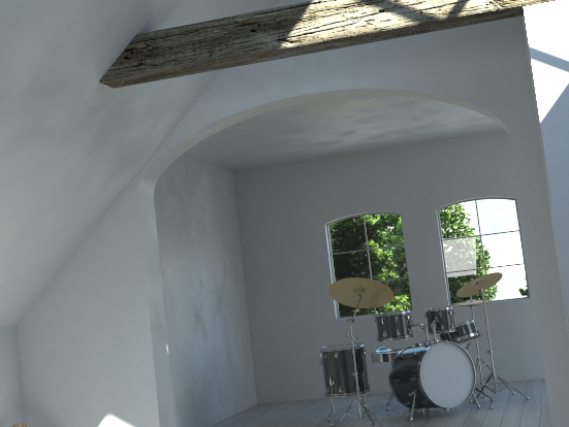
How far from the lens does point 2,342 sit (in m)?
6.43

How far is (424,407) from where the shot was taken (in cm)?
881

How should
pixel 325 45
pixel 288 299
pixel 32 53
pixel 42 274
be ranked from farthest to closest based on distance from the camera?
1. pixel 288 299
2. pixel 42 274
3. pixel 325 45
4. pixel 32 53

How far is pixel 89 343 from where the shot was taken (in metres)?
6.47

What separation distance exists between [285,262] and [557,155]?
23.7 ft

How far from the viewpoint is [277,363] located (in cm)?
1143

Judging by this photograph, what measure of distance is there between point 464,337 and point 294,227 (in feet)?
9.97

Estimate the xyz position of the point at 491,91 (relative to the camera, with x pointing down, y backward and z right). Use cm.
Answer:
(-78, -580, 132)

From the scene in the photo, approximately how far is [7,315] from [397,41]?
10.6ft

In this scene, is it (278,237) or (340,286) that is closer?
(340,286)

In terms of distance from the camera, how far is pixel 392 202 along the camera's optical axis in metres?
11.1

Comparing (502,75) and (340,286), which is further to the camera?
(340,286)

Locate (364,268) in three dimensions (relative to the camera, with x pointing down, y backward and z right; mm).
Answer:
(681, -11296, 983)

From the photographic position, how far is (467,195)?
1090cm

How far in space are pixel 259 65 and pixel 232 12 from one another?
1.67ft

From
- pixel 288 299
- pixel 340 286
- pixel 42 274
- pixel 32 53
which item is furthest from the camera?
pixel 288 299

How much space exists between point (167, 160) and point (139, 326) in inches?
46.7

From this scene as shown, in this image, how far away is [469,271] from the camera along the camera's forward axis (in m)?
10.9

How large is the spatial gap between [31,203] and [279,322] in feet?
20.4

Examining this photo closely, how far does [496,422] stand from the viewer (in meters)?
7.87

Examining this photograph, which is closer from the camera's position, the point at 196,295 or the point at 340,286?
the point at 340,286

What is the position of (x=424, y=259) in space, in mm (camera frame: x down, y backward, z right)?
(553, -10998, 1693)

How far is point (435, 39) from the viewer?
5917 millimetres
